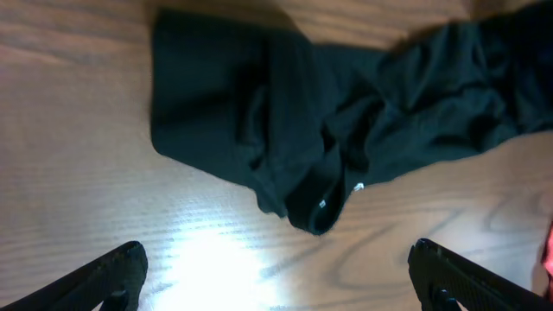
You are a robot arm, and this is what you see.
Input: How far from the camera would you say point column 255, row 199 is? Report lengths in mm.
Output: About 261 millimetres.
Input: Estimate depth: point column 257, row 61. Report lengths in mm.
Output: About 220 millimetres.
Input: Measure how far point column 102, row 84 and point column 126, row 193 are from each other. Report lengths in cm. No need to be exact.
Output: About 9 centimetres.
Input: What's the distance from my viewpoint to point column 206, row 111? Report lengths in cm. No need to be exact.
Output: About 22 centimetres.
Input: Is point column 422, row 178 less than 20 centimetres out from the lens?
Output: No.
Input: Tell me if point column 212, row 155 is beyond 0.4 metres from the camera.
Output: No.
